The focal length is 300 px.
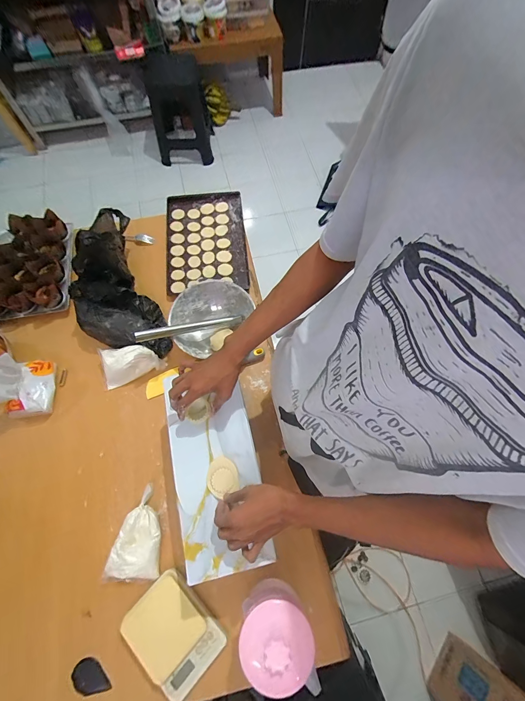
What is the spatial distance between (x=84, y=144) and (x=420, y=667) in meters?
3.227

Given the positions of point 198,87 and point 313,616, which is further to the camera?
point 198,87

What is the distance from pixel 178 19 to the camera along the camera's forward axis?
1906 millimetres

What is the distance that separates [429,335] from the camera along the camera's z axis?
0.232m

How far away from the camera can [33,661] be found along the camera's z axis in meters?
0.577

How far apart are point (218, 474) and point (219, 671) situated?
37.3 centimetres

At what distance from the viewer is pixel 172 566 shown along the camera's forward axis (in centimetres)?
63.1

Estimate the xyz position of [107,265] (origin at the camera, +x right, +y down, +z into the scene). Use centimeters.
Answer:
(-37.3, -20.4, 72.0)

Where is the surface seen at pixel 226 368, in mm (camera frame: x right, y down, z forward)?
(-64, 33, 535)

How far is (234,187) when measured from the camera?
2177mm

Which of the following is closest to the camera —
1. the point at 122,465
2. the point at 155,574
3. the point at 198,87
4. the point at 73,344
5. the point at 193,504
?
the point at 193,504

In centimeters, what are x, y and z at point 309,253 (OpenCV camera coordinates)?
(7.5, -15.7, 48.2)

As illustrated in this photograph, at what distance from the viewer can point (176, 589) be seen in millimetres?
605

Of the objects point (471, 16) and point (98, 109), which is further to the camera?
point (98, 109)

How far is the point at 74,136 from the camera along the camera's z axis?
187.7cm

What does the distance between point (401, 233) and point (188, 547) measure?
0.580 metres

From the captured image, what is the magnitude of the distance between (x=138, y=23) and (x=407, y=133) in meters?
2.528

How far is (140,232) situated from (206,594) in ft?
3.093

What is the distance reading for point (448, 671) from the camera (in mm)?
1063

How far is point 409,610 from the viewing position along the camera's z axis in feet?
3.930

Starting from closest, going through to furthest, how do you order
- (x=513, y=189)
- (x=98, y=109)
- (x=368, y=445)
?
1. (x=513, y=189)
2. (x=368, y=445)
3. (x=98, y=109)

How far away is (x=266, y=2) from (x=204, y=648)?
3.136m
